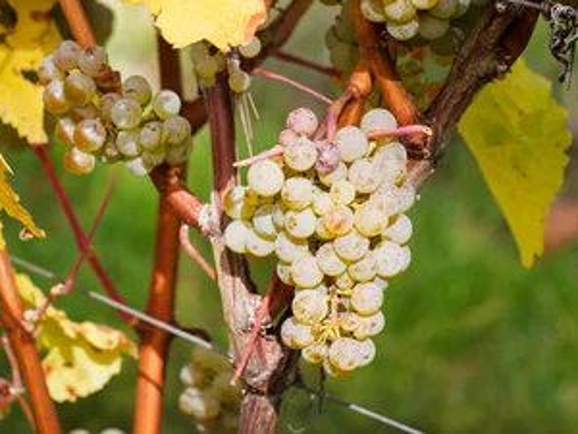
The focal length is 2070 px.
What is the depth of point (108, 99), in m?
0.954
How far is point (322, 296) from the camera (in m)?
0.890
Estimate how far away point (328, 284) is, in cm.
89.8
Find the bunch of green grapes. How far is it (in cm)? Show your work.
Position in the image: (328, 230)
Endpoints: (313, 112), (332, 373)
Apparent size = sqrt((332 - 313)**2 + (373 - 112)**2) = 262 px
Real size ~ 11.1 cm
Depth = focal length * real size / apparent size = 2070 * 11.1 / 262 = 87.7 cm
